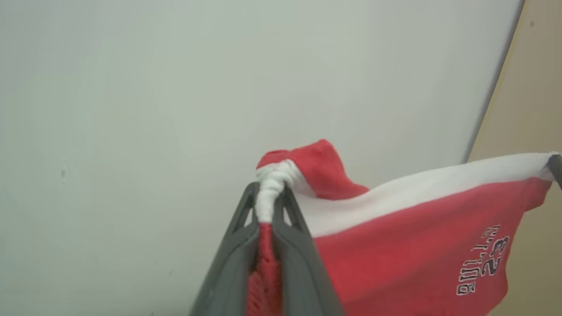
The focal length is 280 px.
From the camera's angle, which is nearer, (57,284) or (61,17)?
(61,17)

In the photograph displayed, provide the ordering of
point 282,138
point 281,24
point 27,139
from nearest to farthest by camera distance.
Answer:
point 27,139
point 281,24
point 282,138

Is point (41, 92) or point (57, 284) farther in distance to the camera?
point (57, 284)

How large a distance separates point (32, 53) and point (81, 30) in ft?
0.252

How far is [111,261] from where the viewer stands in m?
0.492

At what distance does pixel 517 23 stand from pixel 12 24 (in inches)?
52.98

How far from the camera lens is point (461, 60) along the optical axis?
0.971 m

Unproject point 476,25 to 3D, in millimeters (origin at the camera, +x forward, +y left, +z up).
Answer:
(950, -627, 424)

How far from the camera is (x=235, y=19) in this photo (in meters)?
0.558

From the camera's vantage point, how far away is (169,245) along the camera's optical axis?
0.562 meters

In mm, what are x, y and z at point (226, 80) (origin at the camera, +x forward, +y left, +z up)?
(576, 110, 157)

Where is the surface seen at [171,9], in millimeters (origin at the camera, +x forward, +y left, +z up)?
(491, 189, 258)

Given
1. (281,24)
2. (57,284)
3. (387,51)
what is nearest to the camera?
(57,284)

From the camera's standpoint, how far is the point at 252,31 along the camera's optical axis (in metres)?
0.582

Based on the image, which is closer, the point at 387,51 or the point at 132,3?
the point at 132,3

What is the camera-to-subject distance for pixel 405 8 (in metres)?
0.825

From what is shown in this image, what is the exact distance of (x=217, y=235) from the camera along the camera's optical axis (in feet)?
2.075

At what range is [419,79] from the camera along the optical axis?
925 millimetres

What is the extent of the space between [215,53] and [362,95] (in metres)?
0.427

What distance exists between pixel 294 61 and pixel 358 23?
21.5 centimetres

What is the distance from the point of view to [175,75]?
1.696 ft

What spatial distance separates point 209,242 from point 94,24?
46.5 centimetres

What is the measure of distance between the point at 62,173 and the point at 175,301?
36.6 centimetres
